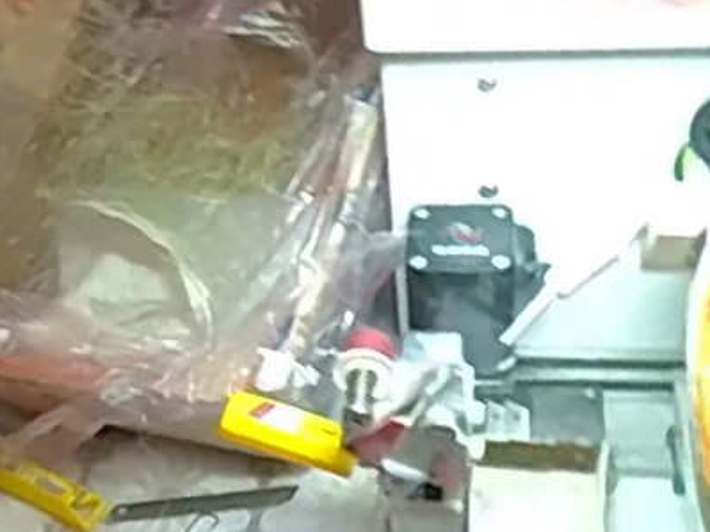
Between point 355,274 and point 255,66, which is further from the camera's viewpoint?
point 255,66

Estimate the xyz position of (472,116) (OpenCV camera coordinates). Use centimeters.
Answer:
(4.6, -5.9, 43.0)

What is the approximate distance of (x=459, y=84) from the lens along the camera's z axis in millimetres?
418

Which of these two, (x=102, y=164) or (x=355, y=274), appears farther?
(x=102, y=164)

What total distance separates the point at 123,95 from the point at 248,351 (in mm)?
185

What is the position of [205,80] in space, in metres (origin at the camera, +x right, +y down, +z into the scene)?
(-0.071, -0.088, 0.517)

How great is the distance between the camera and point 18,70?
51.3cm

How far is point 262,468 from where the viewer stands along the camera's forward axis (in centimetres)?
48.9

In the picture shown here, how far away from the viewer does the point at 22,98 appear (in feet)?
1.689

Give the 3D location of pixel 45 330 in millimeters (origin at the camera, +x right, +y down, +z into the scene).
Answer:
(-129, 27, 457)

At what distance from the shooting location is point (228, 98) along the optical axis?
532 mm

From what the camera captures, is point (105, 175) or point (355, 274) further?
point (105, 175)

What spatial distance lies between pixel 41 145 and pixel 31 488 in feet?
0.512

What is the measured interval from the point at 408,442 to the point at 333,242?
0.126 metres

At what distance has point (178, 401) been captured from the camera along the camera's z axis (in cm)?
42.5

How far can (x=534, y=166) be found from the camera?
44.2 cm

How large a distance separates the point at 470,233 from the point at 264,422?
0.127m

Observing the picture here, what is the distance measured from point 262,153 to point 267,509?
0.155 meters

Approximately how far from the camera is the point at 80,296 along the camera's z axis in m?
0.487

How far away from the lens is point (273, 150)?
1.595ft

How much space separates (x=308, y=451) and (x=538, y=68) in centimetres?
17.0
